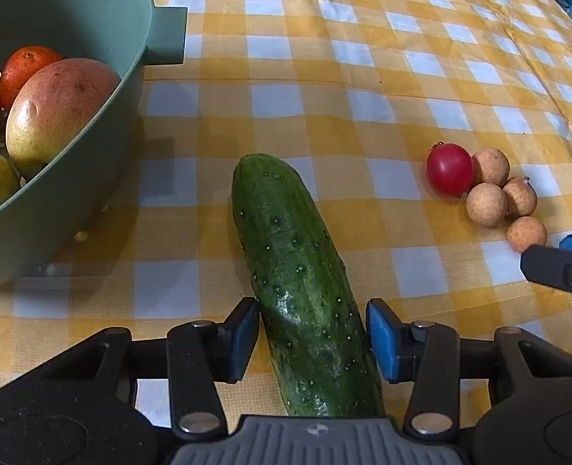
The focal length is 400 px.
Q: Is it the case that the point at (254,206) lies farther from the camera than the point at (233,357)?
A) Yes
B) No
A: A) Yes
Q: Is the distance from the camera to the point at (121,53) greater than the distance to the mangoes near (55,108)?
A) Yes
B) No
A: A) Yes
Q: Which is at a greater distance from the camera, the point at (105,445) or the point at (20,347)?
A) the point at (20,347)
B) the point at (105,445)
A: A) the point at (20,347)
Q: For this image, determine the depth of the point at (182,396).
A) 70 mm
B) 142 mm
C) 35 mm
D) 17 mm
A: A) 70 mm
